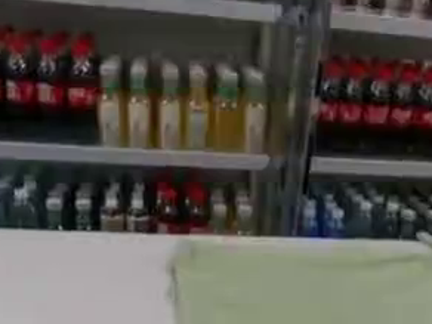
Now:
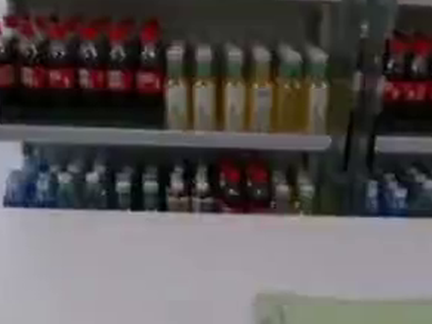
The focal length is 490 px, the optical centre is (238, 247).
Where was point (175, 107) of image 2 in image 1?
[108, 123]
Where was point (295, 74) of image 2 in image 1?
[231, 93]
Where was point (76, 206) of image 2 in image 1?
[1, 224]
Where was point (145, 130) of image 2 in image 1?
[77, 146]
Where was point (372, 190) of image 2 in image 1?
[309, 210]
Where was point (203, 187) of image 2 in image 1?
[139, 205]
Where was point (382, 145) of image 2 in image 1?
[319, 166]
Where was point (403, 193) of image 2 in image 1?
[340, 213]
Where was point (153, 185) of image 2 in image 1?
[86, 203]
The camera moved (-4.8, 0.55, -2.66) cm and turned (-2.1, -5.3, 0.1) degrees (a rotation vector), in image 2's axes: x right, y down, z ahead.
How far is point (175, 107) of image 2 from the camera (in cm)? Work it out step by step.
In image 1: (108, 123)
Lens distortion: small
Corrected for the turn = (108, 123) rotated by (2.1, 5.3, -0.1) degrees = (154, 107)
Parallax in x = 154 - 175 = -21 px
Pixels from centre = 154 - 238 = -84 px
Depth = (focal length · move right - pixels from centre · move ahead) / parallax = (490 · (-4.8) - (-84) · (-2.66)) / (-21) = (-2352 - 223.44) / (-21) = -2575.44 / (-21) = 122.6 cm
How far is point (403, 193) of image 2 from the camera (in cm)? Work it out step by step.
In image 1: (340, 213)
Lens distortion: small
Corrected for the turn = (340, 213) rotated by (2.1, 5.3, -0.1) degrees = (389, 194)
Parallax in x = 389 - 403 = -14 px
Pixels from centre = 389 - 238 = 151 px
Depth = (focal length · move right - pixels from centre · move ahead) / parallax = (490 · (-4.8) - 151 · (-2.66)) / (-14) = (-2352 - (-401.66)) / (-14) = -1950.34 / (-14) = 139.3 cm
